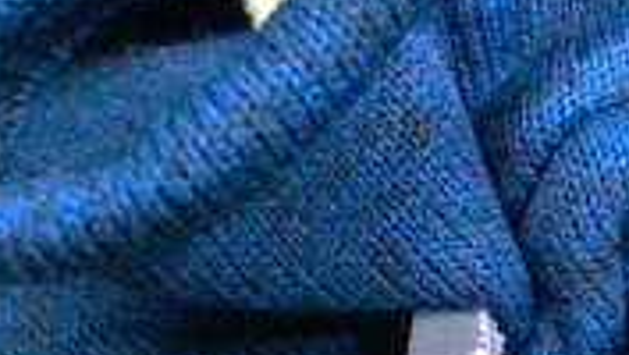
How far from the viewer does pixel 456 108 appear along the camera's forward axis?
8.6 cm

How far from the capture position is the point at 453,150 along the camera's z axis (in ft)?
0.28

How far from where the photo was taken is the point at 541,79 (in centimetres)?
9.1

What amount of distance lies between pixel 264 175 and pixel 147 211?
0.45 inches

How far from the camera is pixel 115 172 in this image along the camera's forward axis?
0.08 meters

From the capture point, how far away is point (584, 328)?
8.7cm

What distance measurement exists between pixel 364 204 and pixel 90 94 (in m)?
0.03

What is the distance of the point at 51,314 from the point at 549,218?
56 mm

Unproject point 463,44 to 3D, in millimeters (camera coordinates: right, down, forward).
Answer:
(18, -16, 91)

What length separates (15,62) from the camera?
8.8cm

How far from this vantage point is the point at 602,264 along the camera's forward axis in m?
0.09

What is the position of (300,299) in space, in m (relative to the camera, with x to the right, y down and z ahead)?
(-0.001, 0.013, 0.086)

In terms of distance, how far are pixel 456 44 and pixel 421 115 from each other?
0.01 meters

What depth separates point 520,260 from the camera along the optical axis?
0.293 ft

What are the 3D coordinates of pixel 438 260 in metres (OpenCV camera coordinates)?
(0.014, 0.009, 0.086)

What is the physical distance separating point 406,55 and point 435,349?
0.03 m

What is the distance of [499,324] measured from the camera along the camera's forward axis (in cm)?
8.8
